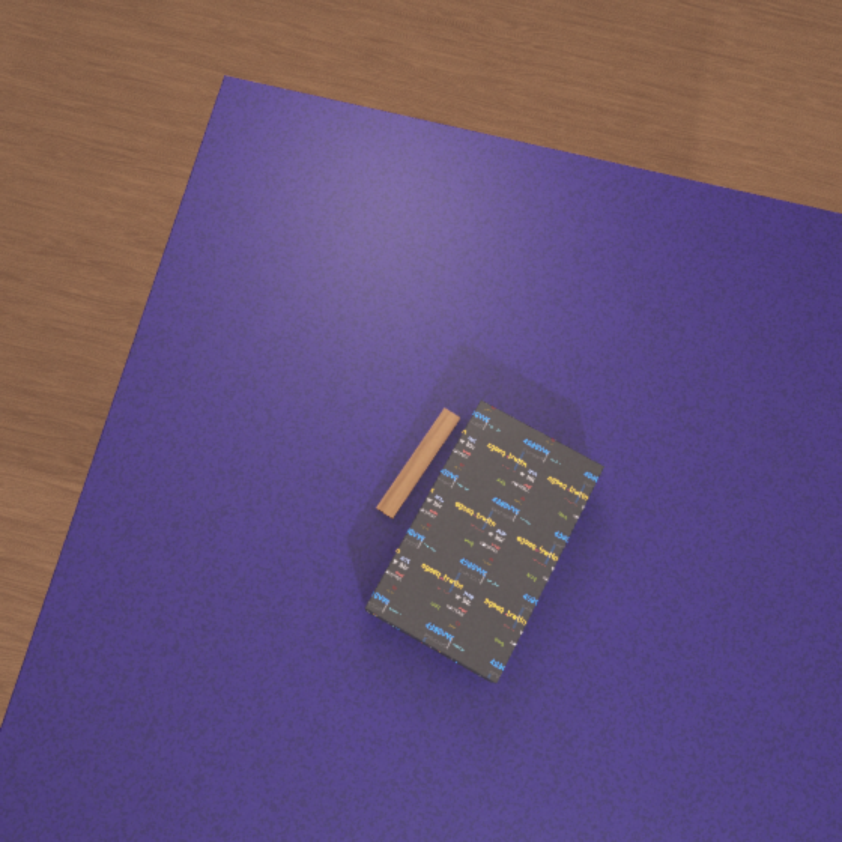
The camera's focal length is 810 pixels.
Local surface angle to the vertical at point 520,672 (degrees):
90°
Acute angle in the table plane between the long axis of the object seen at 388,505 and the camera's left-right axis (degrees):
57°
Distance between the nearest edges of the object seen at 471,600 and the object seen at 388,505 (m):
0.009 metres
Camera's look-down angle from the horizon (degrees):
74°
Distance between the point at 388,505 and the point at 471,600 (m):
0.113 metres
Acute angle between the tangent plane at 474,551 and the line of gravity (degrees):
90°
